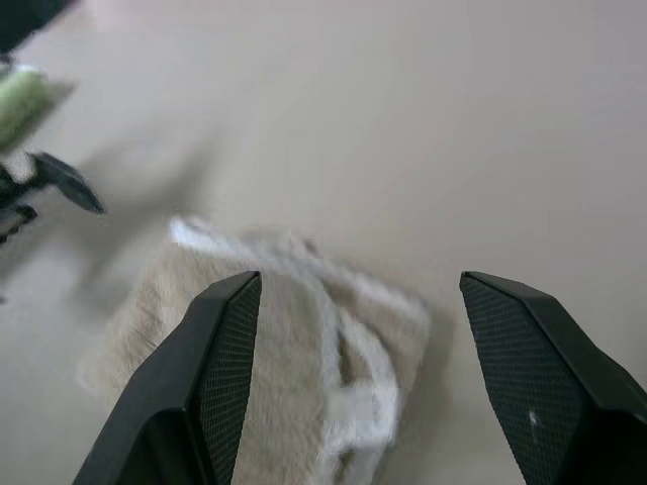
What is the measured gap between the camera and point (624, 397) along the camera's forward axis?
0.190 feet

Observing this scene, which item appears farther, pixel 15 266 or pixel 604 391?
pixel 15 266

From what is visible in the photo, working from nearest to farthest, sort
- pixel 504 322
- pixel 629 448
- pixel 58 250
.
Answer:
pixel 629 448 < pixel 504 322 < pixel 58 250

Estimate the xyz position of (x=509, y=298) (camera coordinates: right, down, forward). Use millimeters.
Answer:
(38, 11, 79)

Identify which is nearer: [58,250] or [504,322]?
[504,322]

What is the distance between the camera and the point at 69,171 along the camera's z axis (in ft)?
0.87

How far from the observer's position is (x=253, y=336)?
0.09 m

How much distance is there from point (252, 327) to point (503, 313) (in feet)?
0.18

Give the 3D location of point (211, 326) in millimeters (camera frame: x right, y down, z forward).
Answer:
(-19, 15, 70)

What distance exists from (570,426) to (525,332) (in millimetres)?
17

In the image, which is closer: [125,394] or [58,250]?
[125,394]

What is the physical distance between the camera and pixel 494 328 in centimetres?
8.5

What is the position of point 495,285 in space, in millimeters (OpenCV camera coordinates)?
(39, 9, 87)

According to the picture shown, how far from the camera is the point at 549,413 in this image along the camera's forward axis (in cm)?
6.5

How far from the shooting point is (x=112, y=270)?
28.0 cm

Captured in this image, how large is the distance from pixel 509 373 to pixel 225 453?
56 mm

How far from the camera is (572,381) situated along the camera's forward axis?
0.06 meters

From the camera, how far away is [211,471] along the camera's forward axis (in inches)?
2.51

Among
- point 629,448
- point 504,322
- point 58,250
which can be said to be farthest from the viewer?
point 58,250

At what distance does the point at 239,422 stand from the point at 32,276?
309 mm

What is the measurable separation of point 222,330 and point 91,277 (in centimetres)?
25.8

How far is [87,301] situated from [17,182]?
98mm

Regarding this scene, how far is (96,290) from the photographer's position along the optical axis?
0.28 metres
